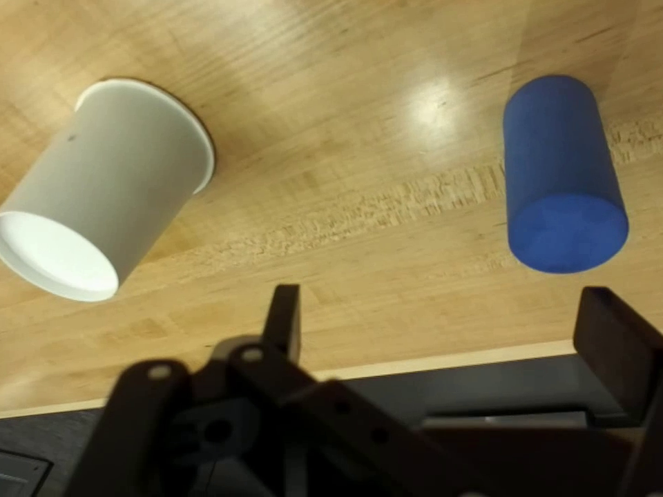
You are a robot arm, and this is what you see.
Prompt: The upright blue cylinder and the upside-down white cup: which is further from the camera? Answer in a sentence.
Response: It's the upside-down white cup.

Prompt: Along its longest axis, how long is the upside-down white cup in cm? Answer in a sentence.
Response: It's 11.1 centimetres long.

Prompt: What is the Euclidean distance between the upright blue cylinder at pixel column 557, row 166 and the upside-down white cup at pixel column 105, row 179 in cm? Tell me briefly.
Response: About 18.1 centimetres.

